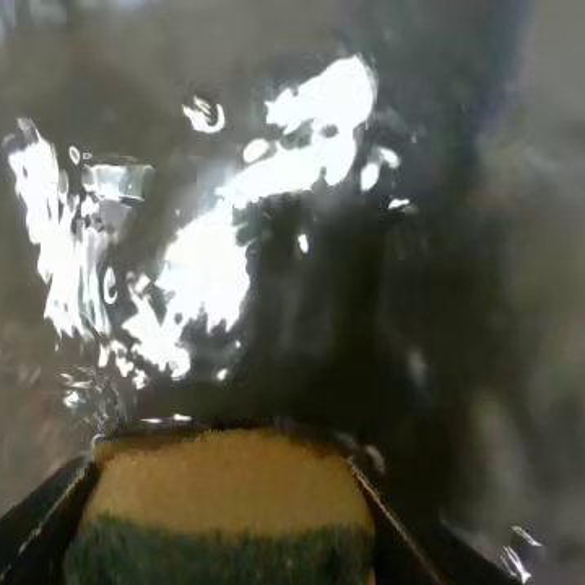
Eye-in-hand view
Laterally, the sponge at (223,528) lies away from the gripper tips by 0.1 centimeters right.
